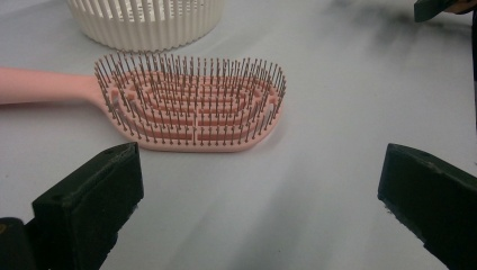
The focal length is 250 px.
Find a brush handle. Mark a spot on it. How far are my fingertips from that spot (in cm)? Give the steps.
Where the fingertips would meet: pixel (259, 151), depth: about 11.4 cm
Brush handle: pixel (27, 86), depth: about 15.0 cm
Ahead = object depth - fingertip depth = 15.0 - 11.4 = 3.6 cm
Right of the fingertips: about -14.0 cm
Down from the fingertips: about -3.8 cm
Straight-line distance = sqrt(ahead^2 + right^2 + down^2) = sqrt(3.6^2 + (-14.0)^2 + (-3.8)^2) = 14.9 cm
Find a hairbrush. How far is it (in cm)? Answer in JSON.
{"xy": [186, 104], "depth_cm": 17.0}
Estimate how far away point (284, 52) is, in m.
0.25
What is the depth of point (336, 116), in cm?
20.2
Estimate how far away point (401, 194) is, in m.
0.08
